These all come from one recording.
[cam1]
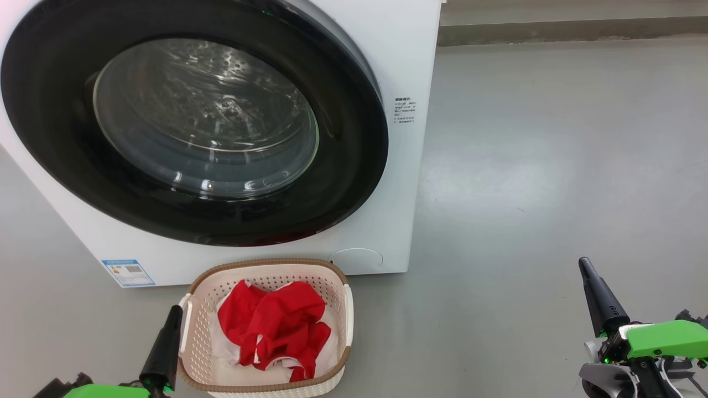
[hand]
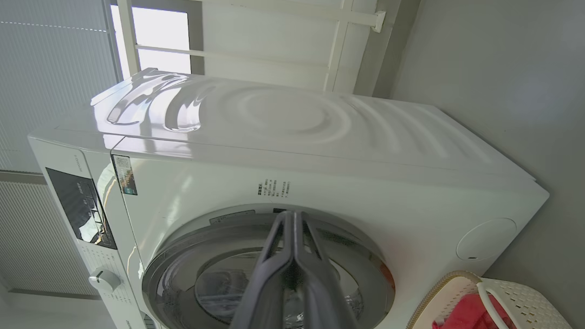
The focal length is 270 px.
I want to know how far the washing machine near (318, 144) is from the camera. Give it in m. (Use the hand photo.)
0.503 metres
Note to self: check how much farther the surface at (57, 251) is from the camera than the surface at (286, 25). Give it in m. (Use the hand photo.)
0.716 metres
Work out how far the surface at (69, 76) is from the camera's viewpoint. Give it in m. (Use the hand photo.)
1.571 metres
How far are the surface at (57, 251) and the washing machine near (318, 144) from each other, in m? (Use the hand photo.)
2.610 metres
